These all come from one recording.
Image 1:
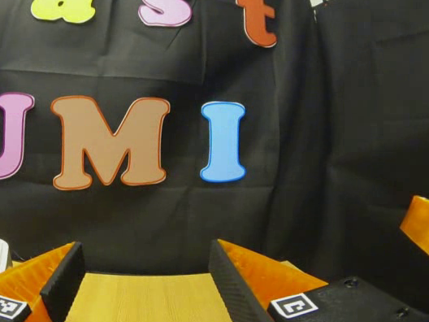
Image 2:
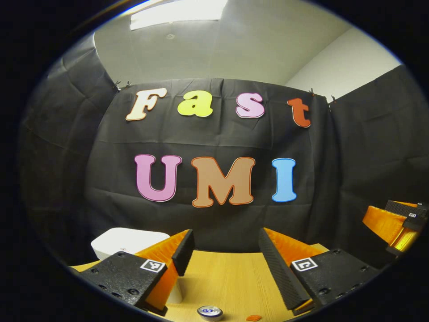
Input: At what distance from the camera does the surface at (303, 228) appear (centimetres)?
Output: 59.4 cm
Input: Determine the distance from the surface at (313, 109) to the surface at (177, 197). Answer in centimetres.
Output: 104.4 cm
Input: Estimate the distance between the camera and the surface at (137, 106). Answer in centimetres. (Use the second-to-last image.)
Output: 68.1 cm
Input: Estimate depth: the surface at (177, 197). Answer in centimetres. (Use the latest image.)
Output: 72.2 cm
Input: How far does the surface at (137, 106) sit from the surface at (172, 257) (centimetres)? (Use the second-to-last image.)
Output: 55.5 cm
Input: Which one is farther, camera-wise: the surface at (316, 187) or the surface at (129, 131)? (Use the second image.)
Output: the surface at (129, 131)
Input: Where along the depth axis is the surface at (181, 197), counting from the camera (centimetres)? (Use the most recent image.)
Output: 72.2 cm
